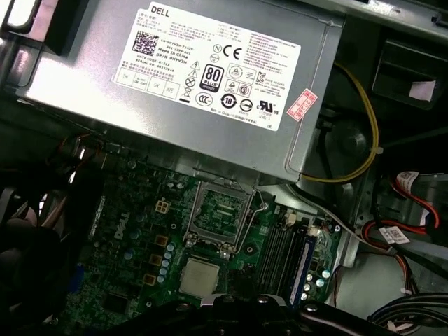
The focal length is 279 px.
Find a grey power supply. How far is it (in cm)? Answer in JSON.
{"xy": [210, 62], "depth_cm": 12.7}
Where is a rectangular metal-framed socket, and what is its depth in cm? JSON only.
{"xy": [221, 213], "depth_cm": 26.3}
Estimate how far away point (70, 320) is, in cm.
25.2
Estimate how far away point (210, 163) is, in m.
0.165
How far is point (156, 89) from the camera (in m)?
0.125
